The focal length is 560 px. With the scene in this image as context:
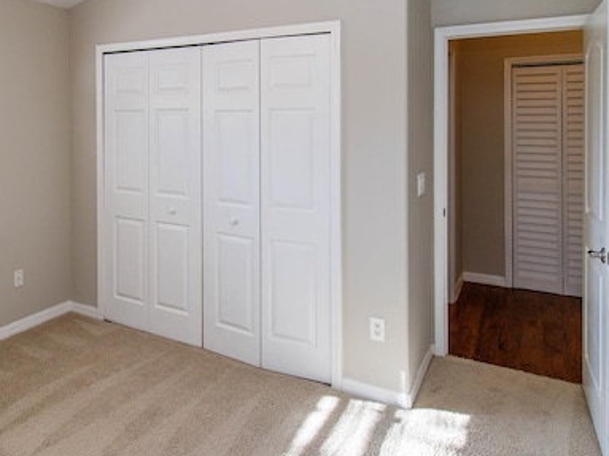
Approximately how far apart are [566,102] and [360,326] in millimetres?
3116

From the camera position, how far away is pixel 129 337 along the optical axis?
11.9ft

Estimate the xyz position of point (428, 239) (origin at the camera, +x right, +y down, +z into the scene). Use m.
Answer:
(0.72, 0.06, 3.47)

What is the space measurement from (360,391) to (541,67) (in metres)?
3.40

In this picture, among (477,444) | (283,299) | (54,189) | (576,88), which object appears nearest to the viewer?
(477,444)

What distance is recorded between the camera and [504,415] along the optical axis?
292 centimetres

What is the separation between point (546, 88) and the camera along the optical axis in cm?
499

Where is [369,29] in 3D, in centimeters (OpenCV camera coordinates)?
(32, -100, 283)

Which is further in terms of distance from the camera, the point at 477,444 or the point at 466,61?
the point at 466,61

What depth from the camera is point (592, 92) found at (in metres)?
2.84

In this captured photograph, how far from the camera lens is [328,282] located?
3072mm

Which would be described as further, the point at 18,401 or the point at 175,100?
the point at 175,100

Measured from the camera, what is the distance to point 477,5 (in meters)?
3.27

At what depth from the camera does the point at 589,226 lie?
294cm

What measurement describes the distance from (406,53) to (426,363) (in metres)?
1.79

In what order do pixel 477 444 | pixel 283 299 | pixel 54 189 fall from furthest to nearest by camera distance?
pixel 54 189 > pixel 283 299 > pixel 477 444

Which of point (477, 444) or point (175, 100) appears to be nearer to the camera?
point (477, 444)

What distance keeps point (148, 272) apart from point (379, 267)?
1602 mm

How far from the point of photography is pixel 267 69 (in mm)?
3076

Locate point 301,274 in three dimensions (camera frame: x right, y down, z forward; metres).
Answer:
(-0.03, 0.25, 3.14)

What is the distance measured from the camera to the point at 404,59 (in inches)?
109

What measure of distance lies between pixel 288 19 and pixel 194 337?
200 centimetres

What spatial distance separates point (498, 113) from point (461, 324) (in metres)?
1.97
